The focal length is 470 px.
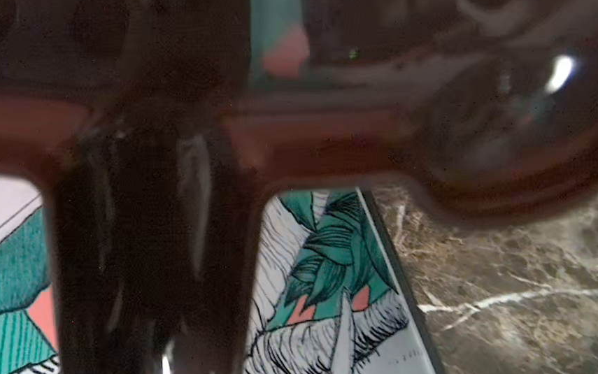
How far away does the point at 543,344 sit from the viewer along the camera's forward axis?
0.434 metres

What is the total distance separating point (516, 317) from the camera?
440mm

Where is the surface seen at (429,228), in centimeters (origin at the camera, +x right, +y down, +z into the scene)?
(10.2, 3.1, 46.0)

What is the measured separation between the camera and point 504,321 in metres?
0.449

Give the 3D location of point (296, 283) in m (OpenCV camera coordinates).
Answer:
(-0.008, 0.088, 0.494)

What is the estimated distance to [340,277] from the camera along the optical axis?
531mm

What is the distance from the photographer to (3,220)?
32.4 centimetres

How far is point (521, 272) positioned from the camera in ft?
1.385

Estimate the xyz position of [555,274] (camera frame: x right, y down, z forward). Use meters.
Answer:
(0.167, 0.055, 0.406)

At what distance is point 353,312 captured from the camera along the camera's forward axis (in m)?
0.535

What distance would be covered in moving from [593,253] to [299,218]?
0.223 metres

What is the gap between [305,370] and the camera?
0.485 m

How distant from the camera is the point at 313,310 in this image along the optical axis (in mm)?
502
